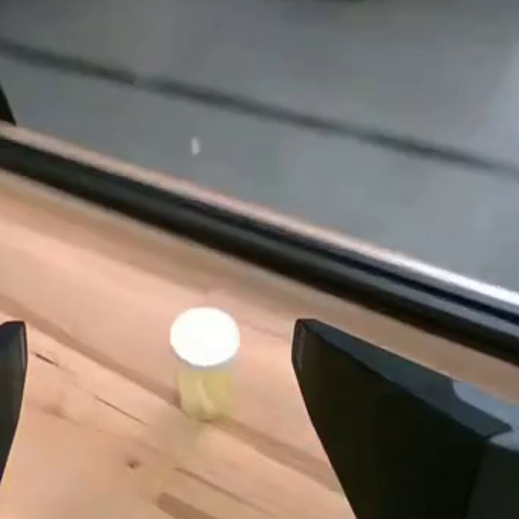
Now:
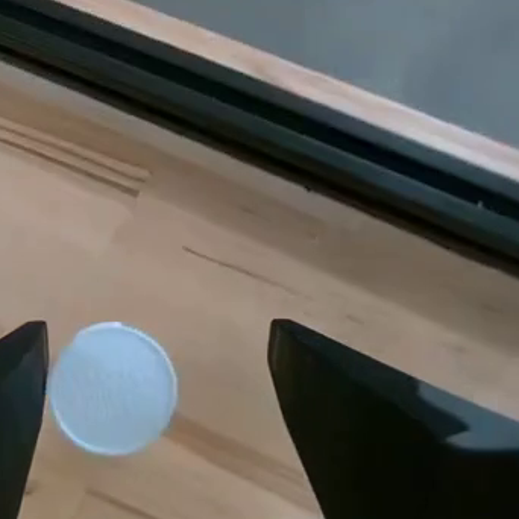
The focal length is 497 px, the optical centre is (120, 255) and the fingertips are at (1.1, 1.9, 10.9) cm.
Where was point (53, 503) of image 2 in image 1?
[148, 476]
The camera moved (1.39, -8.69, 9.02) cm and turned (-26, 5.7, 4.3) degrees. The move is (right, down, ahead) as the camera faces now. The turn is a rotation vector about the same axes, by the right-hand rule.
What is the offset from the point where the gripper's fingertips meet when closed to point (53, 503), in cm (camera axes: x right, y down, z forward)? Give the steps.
Same point in image 1: (148, 476)
Lens distortion: small
Without the rotation = (148, 476) rotated by (26, -5.7, -4.3) degrees = (104, 237)
Shift in y = 237 - 503 = -266 px
Pixels from centre = 237 - 255 = -18 px
Depth = (focal length · move down - pixels from centre · move ahead) / shift = (497 · (-8.69) - (-18) · 9.02) / (-266) = (-4318.93 - (-162.36)) / (-266) = -4156.57 / (-266) = 15.6 cm
Right of the camera = (x - centre x) · depth / focal length = (53 - 120) · 15.6 / 497 = -2.1 cm
Down from the camera = (y - centre y) · depth / focal length = (503 - 255) · 15.6 / 497 = 7.8 cm
Offset = (right, down, depth) - fingertips = (-2.1, 7.8, 15.6) - (1.1, 1.9, 10.9) = (-3.2, 5.9, 4.7) cm
Would the fingertips close on that exact spot? no
